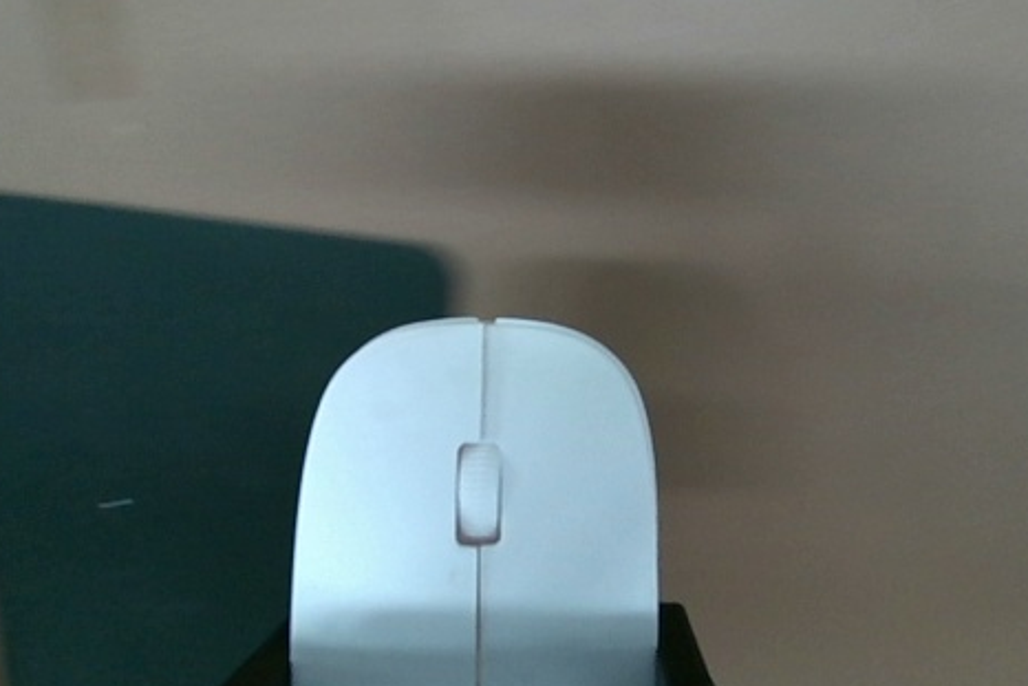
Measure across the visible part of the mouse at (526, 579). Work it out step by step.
Real span ≈ 5.8 cm
Edge pixels: (294, 579), (656, 579)
Apparent span = 656 − 294 = 362 px
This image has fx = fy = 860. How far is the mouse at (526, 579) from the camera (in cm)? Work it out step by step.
Distance = focal length × real span ÷ apparent span = 860 × 5.8 ÷ 362 = 13.8 cm
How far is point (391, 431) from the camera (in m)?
0.138
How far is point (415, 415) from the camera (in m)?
0.138
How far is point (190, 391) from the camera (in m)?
0.271
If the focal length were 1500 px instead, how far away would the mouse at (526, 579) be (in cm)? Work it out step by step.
Distance = focal length × real span ÷ apparent span = 1500 × 5.8 ÷ 362 = 24.0 cm
